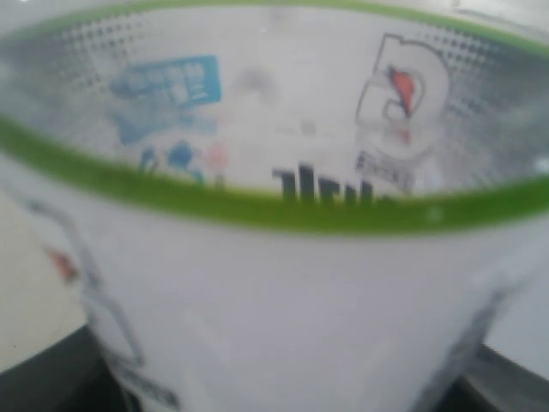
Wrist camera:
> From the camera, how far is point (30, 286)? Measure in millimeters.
218 mm
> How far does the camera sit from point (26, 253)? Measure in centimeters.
23.5 cm
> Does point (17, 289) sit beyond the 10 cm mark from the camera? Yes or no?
yes
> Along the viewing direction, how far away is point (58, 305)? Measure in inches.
8.1 in
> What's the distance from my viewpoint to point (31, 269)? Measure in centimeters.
22.5 cm
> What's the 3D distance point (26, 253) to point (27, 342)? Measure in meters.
0.058 m
